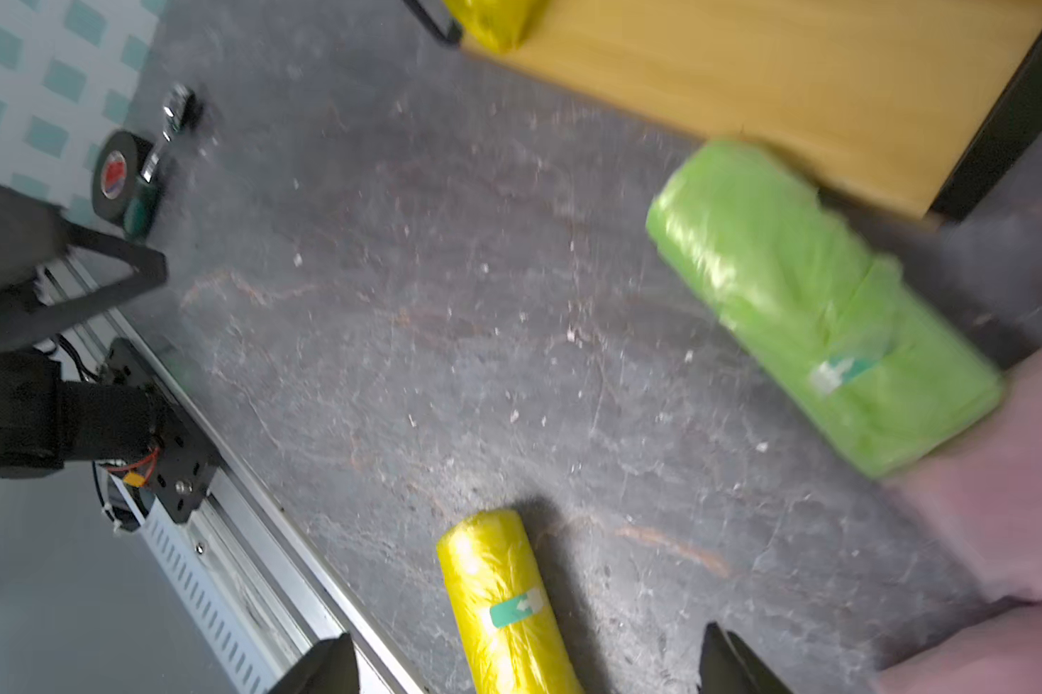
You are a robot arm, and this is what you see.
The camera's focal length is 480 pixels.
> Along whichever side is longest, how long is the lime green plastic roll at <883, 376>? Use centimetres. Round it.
~14 cm
